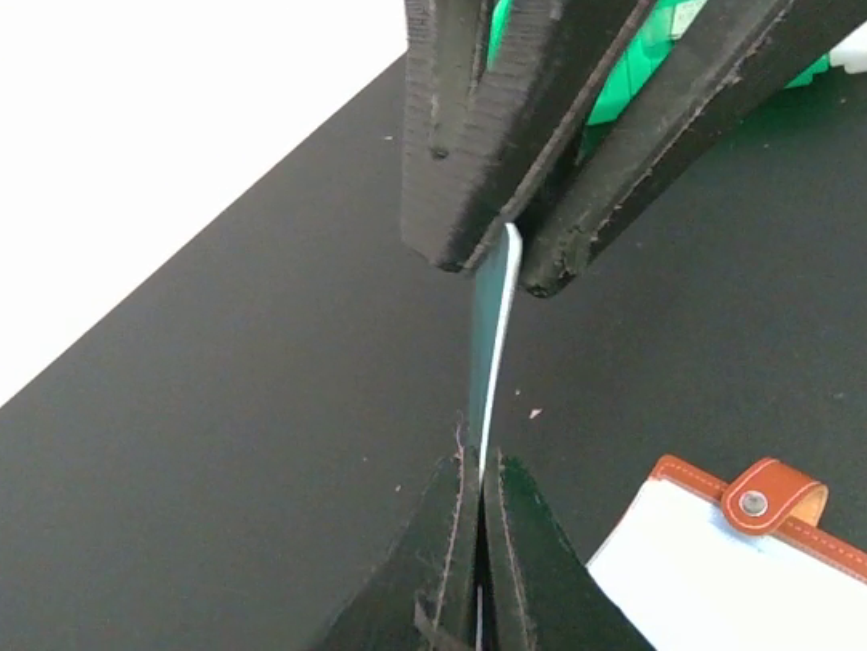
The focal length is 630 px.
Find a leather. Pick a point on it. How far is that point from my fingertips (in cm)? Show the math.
Where the fingertips would meet: at (481, 489), depth ~ 9.6 cm
Leather: at (794, 494), depth ~ 22.5 cm
Ahead = object depth - fingertip depth = 22.5 - 9.6 = 12.9 cm
Right of the fingertips ~ 11.4 cm
Down from the fingertips ~ 4.7 cm
Total distance = sqrt(ahead**2 + right**2 + down**2) = sqrt(12.9**2 + 11.4**2 + 4.7**2) = 17.8 cm
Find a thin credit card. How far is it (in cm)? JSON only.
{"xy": [499, 270], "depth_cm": 8.9}
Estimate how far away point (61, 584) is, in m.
0.37
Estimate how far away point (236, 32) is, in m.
0.65
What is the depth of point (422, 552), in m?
0.06
